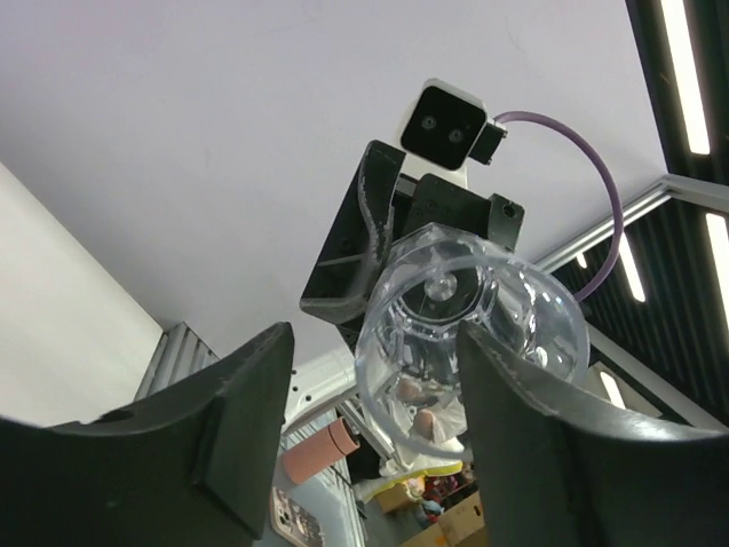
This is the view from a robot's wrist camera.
How far is point (650, 55) from point (581, 88)?
(A) 195.9 cm
(B) 97.5 cm
A
So how far is point (623, 301) from point (516, 175)?
(A) 352.2 cm
(B) 209.9 cm
A
Calculate the distance from point (231, 425) to point (623, 270).
(A) 400.2 cm
(B) 759.7 cm
A
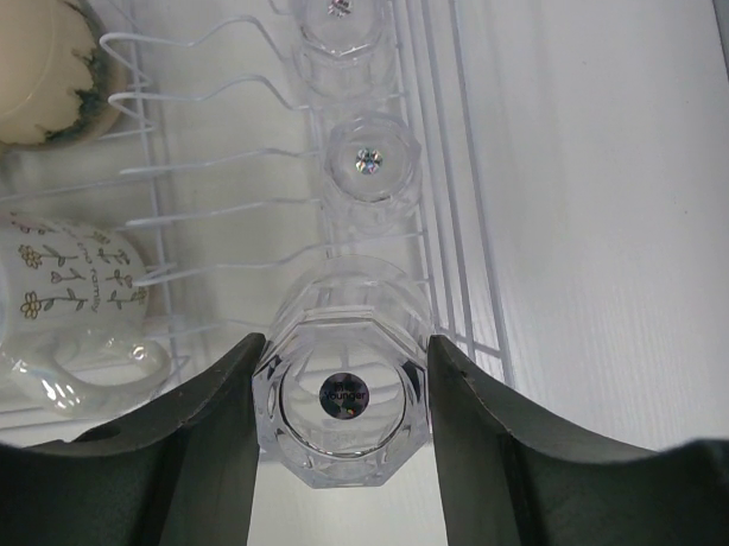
How far is point (366, 229) from point (222, 533)?
(A) 23.7 cm
(B) 51.7 cm
(C) 35.0 cm
(D) 16.0 cm
A
So how far is point (247, 470) from point (238, 416)?
(A) 2.0 cm
(B) 13.2 cm
(C) 7.0 cm
(D) 3.7 cm
A
Calculate the distance from point (100, 36) to point (551, 230).
(A) 50.8 cm
(B) 29.4 cm
B
